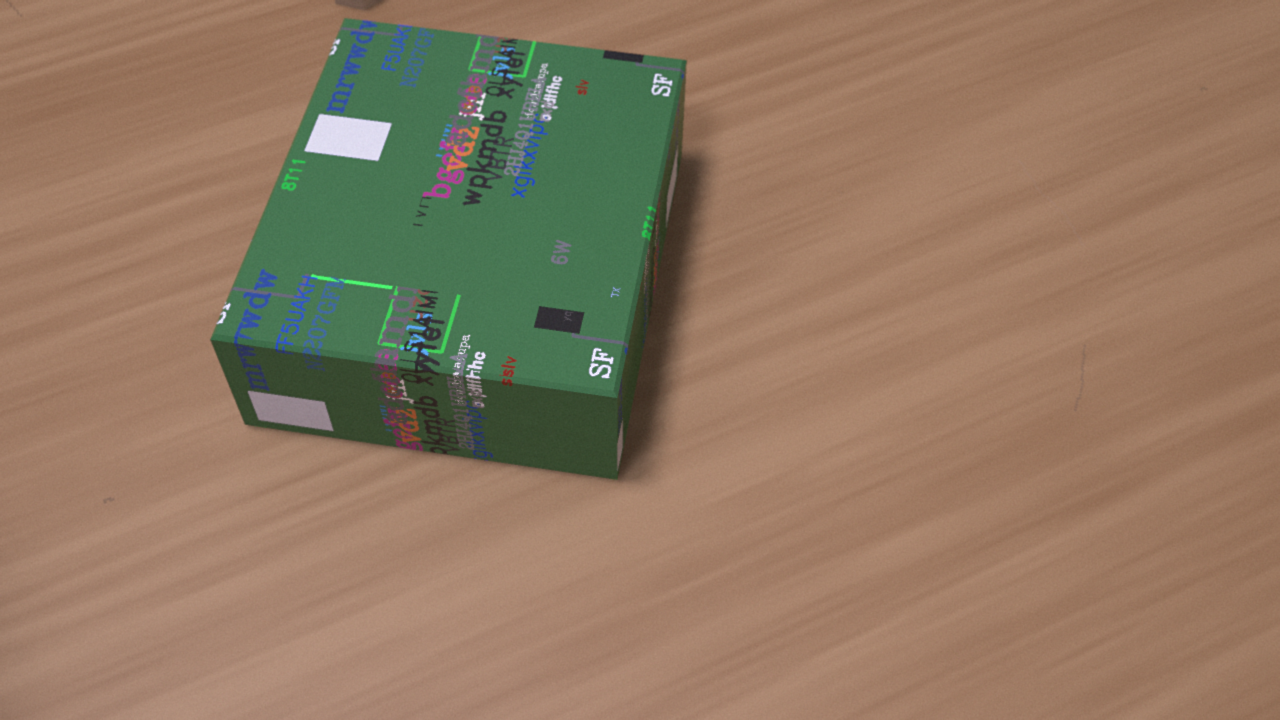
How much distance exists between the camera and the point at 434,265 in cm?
25.2

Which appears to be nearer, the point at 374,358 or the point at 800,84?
the point at 374,358

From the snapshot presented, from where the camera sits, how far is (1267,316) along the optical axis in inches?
11.19

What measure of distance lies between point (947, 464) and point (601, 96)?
0.098m

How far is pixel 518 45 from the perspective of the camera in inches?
11.20

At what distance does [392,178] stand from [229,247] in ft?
0.159

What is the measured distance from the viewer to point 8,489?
25.8cm

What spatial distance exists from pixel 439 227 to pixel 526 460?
0.150 ft

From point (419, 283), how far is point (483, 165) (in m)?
0.030

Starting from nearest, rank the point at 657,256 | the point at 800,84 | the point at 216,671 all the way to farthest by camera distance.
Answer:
the point at 216,671, the point at 657,256, the point at 800,84

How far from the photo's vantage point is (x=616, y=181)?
26.4cm

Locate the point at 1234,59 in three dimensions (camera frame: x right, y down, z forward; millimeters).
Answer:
(138, -70, 327)

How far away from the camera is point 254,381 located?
0.826ft

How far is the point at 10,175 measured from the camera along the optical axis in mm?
302

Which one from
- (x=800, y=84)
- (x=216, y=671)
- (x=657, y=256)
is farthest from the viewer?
(x=800, y=84)

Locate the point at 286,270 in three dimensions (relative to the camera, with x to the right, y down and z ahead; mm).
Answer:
(-63, -16, 251)

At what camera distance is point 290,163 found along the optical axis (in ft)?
0.870

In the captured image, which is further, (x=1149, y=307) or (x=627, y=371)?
(x=1149, y=307)

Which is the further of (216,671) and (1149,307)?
(1149,307)

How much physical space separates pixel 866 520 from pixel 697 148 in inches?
3.80

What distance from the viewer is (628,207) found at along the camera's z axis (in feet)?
0.853

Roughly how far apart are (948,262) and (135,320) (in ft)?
0.542

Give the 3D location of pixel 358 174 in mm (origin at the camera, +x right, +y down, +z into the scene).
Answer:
(-53, -35, 264)
